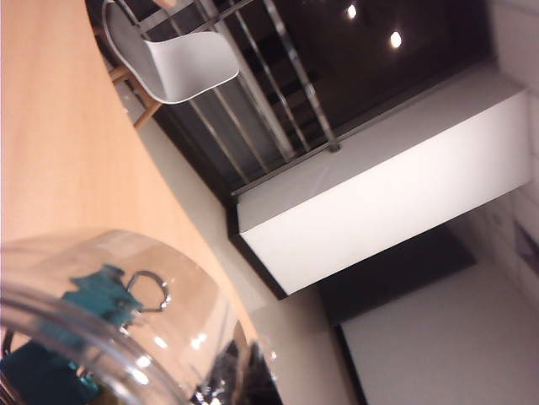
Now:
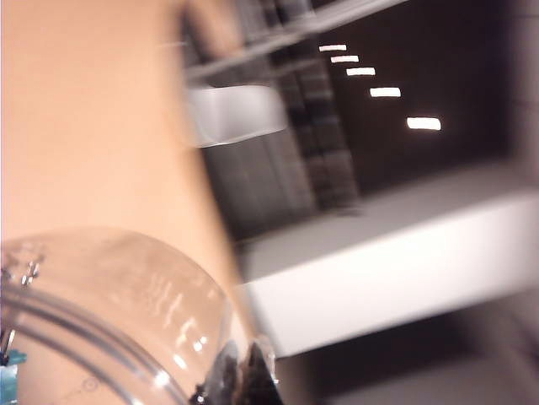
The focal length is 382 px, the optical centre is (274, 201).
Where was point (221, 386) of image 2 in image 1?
on the gripper
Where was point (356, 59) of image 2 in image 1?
out of view
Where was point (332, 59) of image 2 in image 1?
out of view
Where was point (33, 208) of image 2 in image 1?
out of view
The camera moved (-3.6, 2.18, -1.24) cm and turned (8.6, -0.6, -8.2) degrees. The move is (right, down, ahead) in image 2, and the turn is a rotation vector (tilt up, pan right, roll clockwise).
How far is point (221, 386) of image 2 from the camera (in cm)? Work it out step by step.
Match in image 1: it moves with the camera, so can't triangulate
Estimated depth ~ 8.0 cm
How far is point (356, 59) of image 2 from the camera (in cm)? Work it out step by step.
Match in image 1: out of view, so can't triangulate
Estimated depth ~ 273.5 cm
